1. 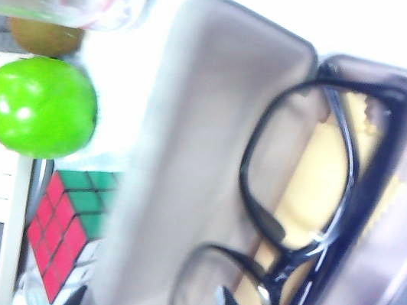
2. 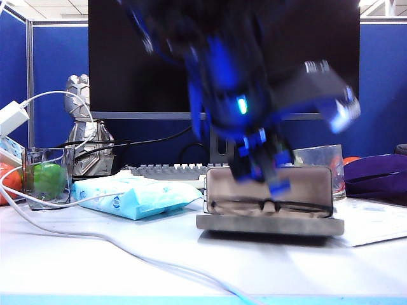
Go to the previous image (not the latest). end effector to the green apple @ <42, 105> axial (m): 0.163
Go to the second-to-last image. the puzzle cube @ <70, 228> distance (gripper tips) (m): 0.109
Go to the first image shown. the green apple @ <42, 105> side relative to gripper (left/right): left
